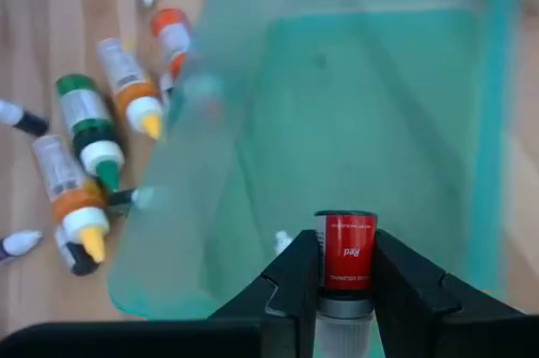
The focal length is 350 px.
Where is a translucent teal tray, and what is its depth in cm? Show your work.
Pixel: (341, 110)
Edges: (151, 159), (502, 159)
Apparent size = 502 − 151 = 351 px
Physical size ≈ 26.1 cm
Depth = focal length × physical size ÷ apparent size = 350 × 26.1 ÷ 351 = 26.0 cm
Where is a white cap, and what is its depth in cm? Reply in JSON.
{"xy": [86, 217], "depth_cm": 25.2}
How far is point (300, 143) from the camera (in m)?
0.253
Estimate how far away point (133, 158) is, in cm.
29.2
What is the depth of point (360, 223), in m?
0.093
